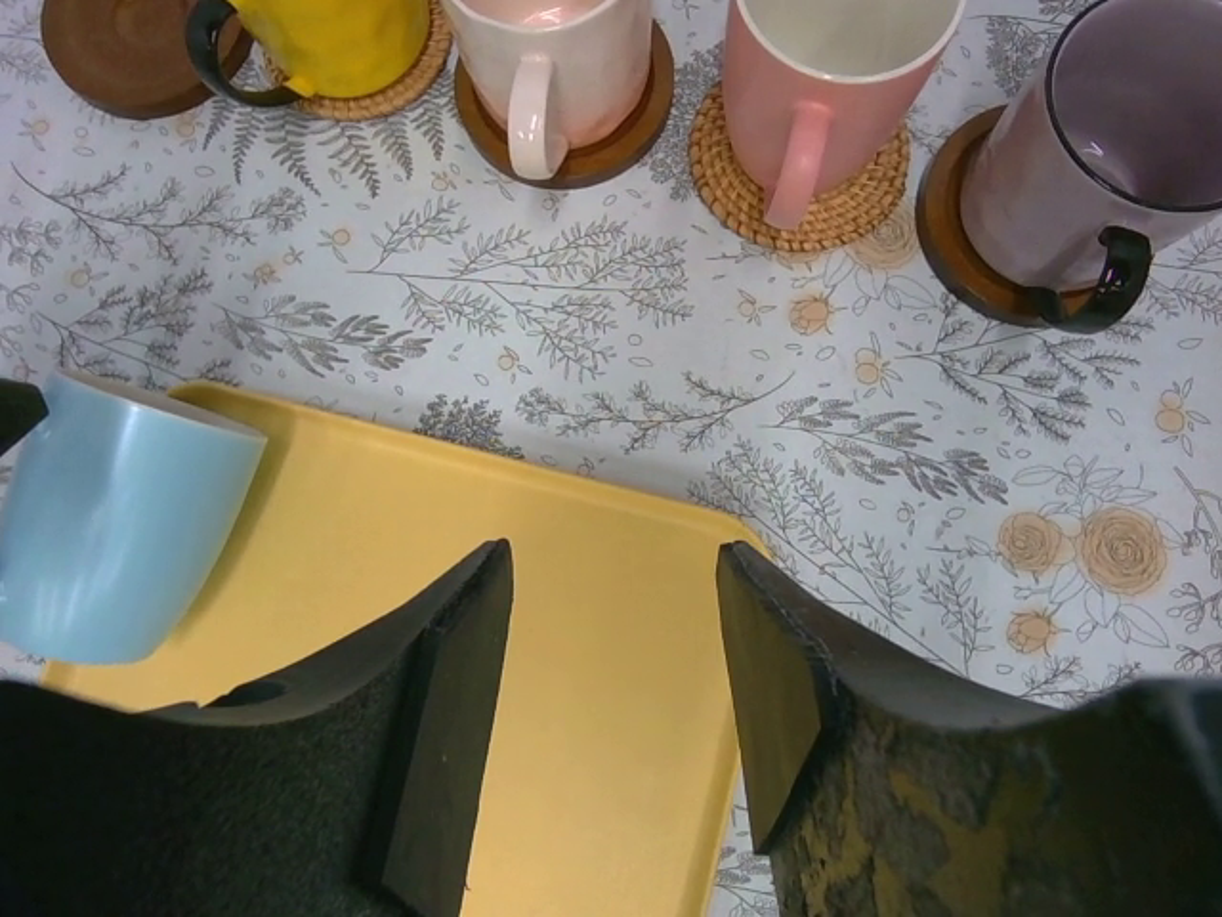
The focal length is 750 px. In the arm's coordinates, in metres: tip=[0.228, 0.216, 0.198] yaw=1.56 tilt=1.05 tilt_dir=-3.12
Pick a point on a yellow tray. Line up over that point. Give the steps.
Yellow tray: pixel (613, 755)
Going straight down, the gripper lands at: (643, 582)
Offset right in the picture: about -0.013 m
Offset up in the picture: about -0.074 m
Picture right, in the arm's axes = (cos(yaw), sin(yaw)) = (cos(1.56), sin(1.56)) = (0.011, 1.000)
Picture up, in the arm's axes = (-sin(yaw), cos(yaw)) = (-1.000, 0.011)
Move = offset right * picture right + offset up * picture up = -0.013 * (0.011, 1.000) + (-0.074) * (-1.000, 0.011) = (0.074, -0.014) m
New position = tip + move = (0.228, 0.216) + (0.074, -0.014) = (0.302, 0.202) m
Distance to move = sqrt(0.074^2 + (-0.014)^2) = 0.075 m
Lined up before moving (within 0.02 m)? 0.075 >= 0.02, so no
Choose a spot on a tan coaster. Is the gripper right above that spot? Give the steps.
Tan coaster: pixel (842, 214)
Going straight down, the gripper lands at: (643, 582)
Offset right in the picture: about 0.095 m
Offset up in the picture: about 0.172 m
Picture right, in the arm's axes = (cos(yaw), sin(yaw)) = (cos(1.56), sin(1.56)) = (0.011, 1.000)
Picture up, in the arm's axes = (-sin(yaw), cos(yaw)) = (-1.000, 0.011)
Move = offset right * picture right + offset up * picture up = 0.095 * (0.011, 1.000) + 0.172 * (-1.000, 0.011) = (-0.171, 0.097) m
New position = tip + move = (0.228, 0.216) + (-0.171, 0.097) = (0.057, 0.313) m
Distance to move = sqrt((-0.171)^2 + 0.097^2) = 0.197 m
Lined up (within 0.02 m)? 0.197 >= 0.02, so no
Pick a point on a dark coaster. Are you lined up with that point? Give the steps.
Dark coaster: pixel (117, 52)
Going straight down, the gripper lands at: (643, 582)
Offset right in the picture: about -0.270 m
Offset up in the picture: about 0.268 m
Picture right, in the arm's axes = (cos(yaw), sin(yaw)) = (cos(1.56), sin(1.56)) = (0.011, 1.000)
Picture up, in the arm's axes = (-sin(yaw), cos(yaw)) = (-1.000, 0.011)
Move = offset right * picture right + offset up * picture up = -0.270 * (0.011, 1.000) + 0.268 * (-1.000, 0.011) = (-0.271, -0.267) m
New position = tip + move = (0.228, 0.216) + (-0.271, -0.267) = (-0.043, -0.051) m
Distance to move = sqrt((-0.271)^2 + (-0.267)^2) = 0.380 m
Lined up (within 0.02 m)? 0.380 >= 0.02, so no
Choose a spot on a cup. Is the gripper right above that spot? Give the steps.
Cup: pixel (808, 75)
Going straight down, the gripper lands at: (643, 582)
Offset right in the picture: about 0.060 m
Offset up in the picture: about 0.169 m
Picture right, in the arm's axes = (cos(yaw), sin(yaw)) = (cos(1.56), sin(1.56)) = (0.011, 1.000)
Picture up, in the arm's axes = (-sin(yaw), cos(yaw)) = (-1.000, 0.011)
Move = offset right * picture right + offset up * picture up = 0.060 * (0.011, 1.000) + 0.169 * (-1.000, 0.011) = (-0.168, 0.062) m
New position = tip + move = (0.228, 0.216) + (-0.168, 0.062) = (0.060, 0.278) m
Distance to move = sqrt((-0.168)^2 + 0.062^2) = 0.179 m
Lined up (within 0.02 m)? 0.179 >= 0.02, so no
